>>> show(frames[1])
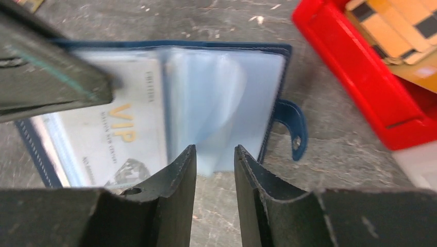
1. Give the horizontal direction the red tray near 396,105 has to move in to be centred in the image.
left
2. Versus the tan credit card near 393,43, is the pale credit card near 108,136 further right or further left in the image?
left
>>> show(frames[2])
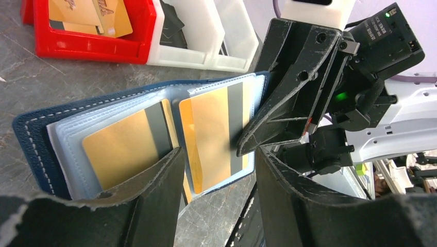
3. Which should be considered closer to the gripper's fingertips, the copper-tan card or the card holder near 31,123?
the copper-tan card
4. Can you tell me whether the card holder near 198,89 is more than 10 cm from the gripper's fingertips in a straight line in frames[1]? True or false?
false
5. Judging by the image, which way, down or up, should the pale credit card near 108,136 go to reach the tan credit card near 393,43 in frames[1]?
up
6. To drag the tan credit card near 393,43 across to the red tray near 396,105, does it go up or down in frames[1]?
down
